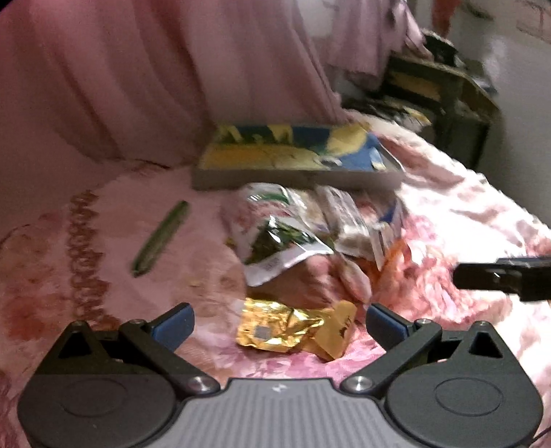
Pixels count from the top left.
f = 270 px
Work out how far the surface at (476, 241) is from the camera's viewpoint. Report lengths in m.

Maybe 0.37 m.

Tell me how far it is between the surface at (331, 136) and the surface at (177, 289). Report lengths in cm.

Around 51 cm, point to point.

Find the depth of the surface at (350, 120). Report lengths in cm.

The surface at (350, 120) sits about 64 cm away.

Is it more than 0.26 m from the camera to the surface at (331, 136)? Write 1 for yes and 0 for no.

1

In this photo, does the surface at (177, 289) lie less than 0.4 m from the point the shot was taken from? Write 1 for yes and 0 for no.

1

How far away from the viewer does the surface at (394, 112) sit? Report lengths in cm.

70 cm, roughly.

